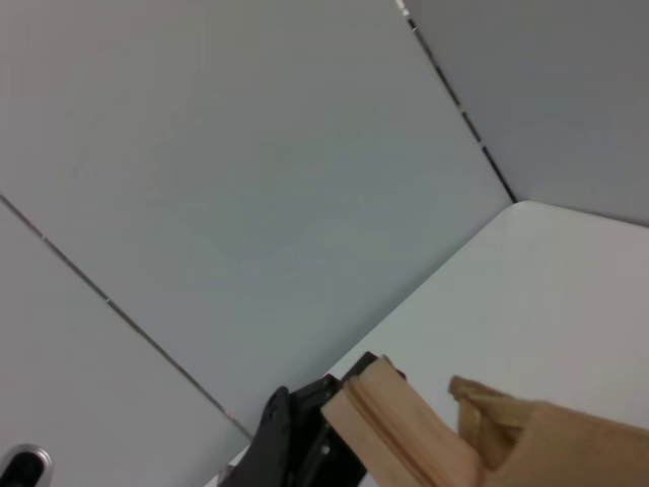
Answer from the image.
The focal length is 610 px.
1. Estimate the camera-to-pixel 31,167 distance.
Pixel 31,167 sits about 54.8 centimetres away.
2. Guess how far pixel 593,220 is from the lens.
The camera is 58.3 centimetres from pixel 593,220.
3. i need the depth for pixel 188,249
It's roughly 61.0 centimetres from the lens.
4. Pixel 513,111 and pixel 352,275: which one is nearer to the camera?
I'd say pixel 513,111.
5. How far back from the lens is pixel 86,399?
Depth: 62.0 centimetres.
